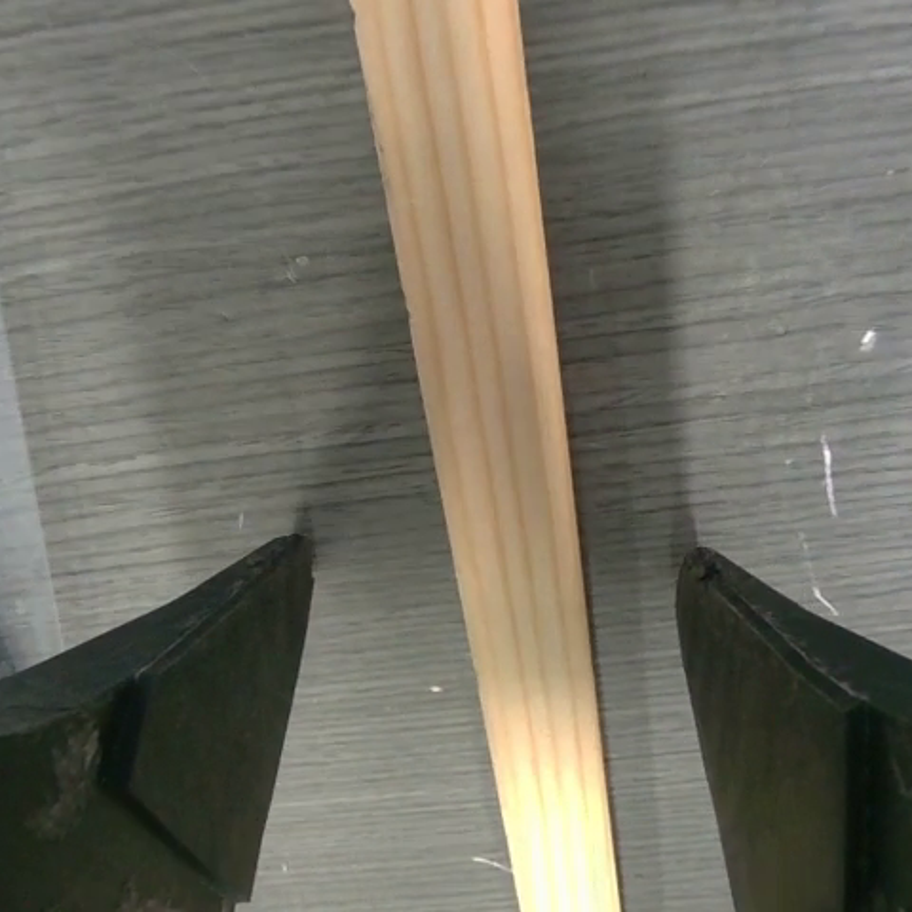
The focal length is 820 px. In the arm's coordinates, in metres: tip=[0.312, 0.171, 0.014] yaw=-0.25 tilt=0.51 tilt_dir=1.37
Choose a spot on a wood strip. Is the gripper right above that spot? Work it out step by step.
Wood strip: at (441, 46)
Spot straight below the gripper: (490, 565)
Gap right in the picture ≈ -0.006 m
Gap up in the picture ≈ 0.082 m
Picture right, in the arm's axes = (cos(yaw), sin(yaw)) = (cos(-0.25), sin(-0.25)) = (0.969, -0.247)
Picture up, in the arm's axes = (-sin(yaw), cos(yaw)) = (0.247, 0.969)
Move = gap right · picture right + gap up · picture up = -0.006 · (0.969, -0.247) + 0.082 · (0.247, 0.969) = (0.014, 0.081) m
Goal = tip + move = (0.312, 0.171) + (0.014, 0.081) = (0.326, 0.252) m
Length of the move = √(0.014² + 0.081²) = 0.082 m
Lined up (within 0.02 m)? 0.082 ≥ 0.02, so no
